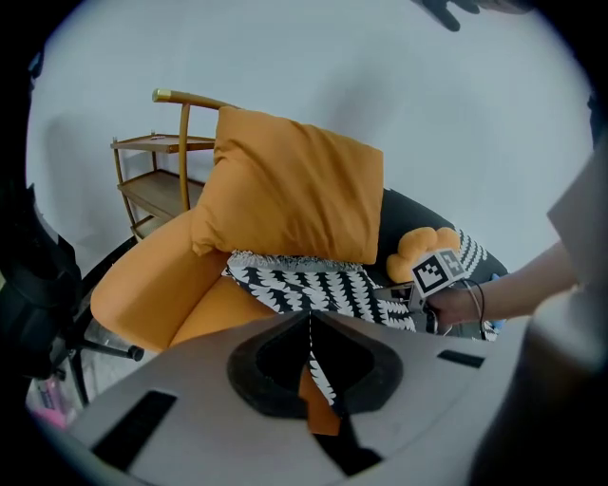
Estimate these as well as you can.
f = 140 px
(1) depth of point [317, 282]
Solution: Somewhere near 38.4 centimetres.
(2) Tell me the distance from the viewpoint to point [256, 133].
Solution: I'd say 25.6 centimetres.
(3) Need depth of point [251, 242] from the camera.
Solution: Somewhere near 26.4 centimetres.
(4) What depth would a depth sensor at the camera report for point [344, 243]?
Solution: That's 35.2 centimetres.
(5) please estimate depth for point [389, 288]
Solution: Depth: 29.4 centimetres.
